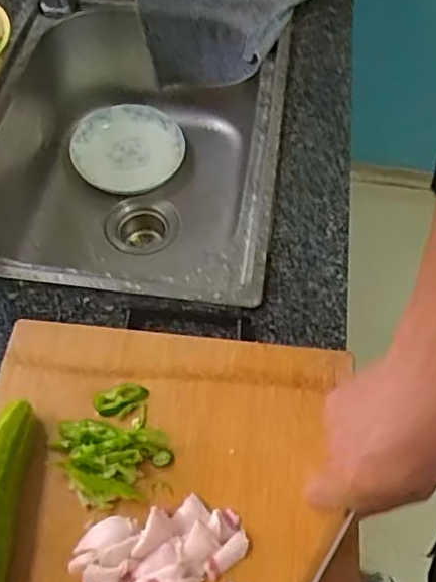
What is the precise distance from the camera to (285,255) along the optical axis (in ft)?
2.189

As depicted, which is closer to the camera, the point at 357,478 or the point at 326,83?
the point at 357,478

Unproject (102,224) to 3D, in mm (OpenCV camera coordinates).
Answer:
(-176, -101, 956)

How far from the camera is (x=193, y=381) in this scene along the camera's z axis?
1.844 feet

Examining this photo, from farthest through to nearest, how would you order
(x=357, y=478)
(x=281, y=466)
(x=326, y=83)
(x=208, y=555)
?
(x=326, y=83) > (x=281, y=466) > (x=208, y=555) > (x=357, y=478)

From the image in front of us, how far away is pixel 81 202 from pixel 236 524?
2.095 feet

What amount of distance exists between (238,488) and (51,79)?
0.790 meters

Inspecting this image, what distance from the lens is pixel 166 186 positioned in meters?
1.000

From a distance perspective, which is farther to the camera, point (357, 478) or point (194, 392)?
point (194, 392)

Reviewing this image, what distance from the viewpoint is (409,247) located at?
5.515 feet

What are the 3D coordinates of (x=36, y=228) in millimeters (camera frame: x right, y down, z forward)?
(-277, -95, 957)

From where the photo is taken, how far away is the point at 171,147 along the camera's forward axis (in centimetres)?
103.6

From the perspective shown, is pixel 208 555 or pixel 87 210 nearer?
pixel 208 555

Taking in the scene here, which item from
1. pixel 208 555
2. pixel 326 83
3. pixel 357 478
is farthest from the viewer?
pixel 326 83

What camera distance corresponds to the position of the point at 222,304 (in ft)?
2.050

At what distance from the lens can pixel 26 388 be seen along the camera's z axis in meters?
0.554

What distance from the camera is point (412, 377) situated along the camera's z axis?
15.95 inches

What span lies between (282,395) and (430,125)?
132.3 centimetres

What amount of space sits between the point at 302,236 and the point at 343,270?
0.194ft

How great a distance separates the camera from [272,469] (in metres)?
0.519

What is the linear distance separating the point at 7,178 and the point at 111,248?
0.629 ft

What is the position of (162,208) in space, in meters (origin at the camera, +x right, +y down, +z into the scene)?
(-0.088, -0.131, 1.000)

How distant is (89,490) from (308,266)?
1.035 ft
